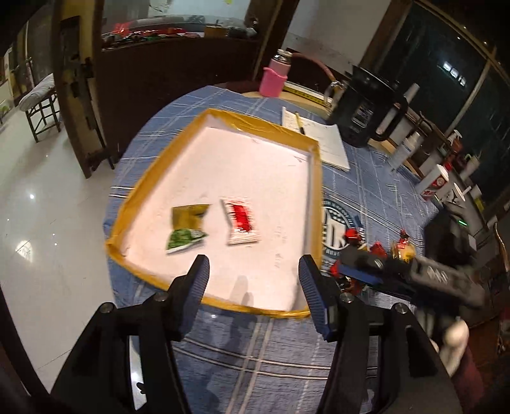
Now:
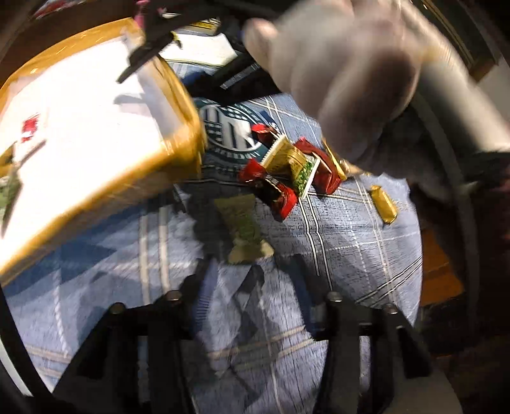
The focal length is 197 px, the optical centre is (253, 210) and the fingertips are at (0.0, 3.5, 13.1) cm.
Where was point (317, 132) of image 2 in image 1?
[391, 236]
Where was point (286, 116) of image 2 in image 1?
[372, 220]
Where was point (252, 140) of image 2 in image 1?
[344, 241]
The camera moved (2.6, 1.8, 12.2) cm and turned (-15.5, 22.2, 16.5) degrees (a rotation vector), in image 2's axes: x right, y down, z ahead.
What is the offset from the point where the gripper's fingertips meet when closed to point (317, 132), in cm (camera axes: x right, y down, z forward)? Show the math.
Match in image 1: (391, 236)
Lens distortion: too large to triangulate
Depth ≈ 30.9 cm
Right of the camera ≈ 11.2 cm
Down from the camera ≈ -13.4 cm
From the fingertips = (right, down, depth) − fingertips = (11.2, -13.4, 30.9) − (0.0, 3.5, 13.1) = (11.2, -16.9, 17.8) cm
Is that point where the fingertips would close? no
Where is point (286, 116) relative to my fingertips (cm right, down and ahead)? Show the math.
Match in image 1: (372, 220)
Lens distortion: too large to triangulate
Depth ≈ 28.5 cm
Right of the camera ≈ 5.3 cm
Down from the camera ≈ -15.0 cm
From the fingertips = (right, down, depth) − fingertips = (5.3, -15.0, 28.5) − (0.0, 3.5, 13.1) = (5.3, -18.5, 15.4) cm
Is that point where the fingertips would close? no
